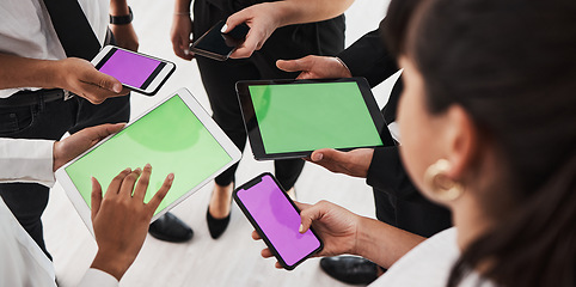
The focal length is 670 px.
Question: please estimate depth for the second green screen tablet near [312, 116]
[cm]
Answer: roughly 102.9 centimeters

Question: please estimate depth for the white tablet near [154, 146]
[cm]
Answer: roughly 102.0 centimeters

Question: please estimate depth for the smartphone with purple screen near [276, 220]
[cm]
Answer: roughly 99.4 centimeters

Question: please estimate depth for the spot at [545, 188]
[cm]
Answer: roughly 56.9 centimeters

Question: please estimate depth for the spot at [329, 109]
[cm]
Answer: roughly 103.9 centimeters

